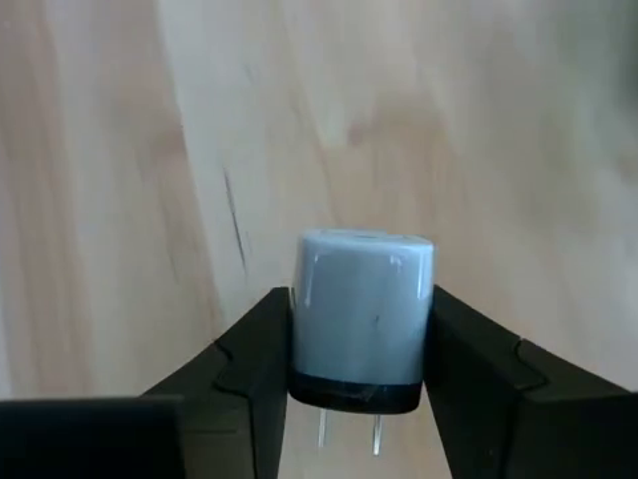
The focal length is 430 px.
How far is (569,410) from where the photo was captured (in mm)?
49

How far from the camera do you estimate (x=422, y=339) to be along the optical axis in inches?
3.50

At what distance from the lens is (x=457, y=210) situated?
0.148 metres

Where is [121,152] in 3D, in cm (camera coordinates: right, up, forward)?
(-7.4, 3.2, 16.1)

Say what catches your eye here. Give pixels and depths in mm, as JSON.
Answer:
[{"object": "small white plug cube", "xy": [366, 306], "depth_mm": 89}]

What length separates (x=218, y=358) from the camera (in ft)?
0.230

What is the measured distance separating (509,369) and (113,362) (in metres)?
0.129

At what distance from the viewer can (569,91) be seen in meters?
0.154

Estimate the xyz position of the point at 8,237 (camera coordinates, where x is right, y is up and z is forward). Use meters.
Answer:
(-0.113, 0.001, 0.157)

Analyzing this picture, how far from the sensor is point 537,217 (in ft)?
0.477

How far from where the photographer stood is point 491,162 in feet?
0.493

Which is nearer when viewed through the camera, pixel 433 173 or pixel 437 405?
pixel 437 405

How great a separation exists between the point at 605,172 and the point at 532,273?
1.76 inches

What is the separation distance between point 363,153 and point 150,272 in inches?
3.36

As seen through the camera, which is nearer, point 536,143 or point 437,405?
point 437,405

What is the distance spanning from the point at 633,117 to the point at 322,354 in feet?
0.466

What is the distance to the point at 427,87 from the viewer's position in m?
0.158

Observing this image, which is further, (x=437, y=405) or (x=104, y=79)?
(x=104, y=79)
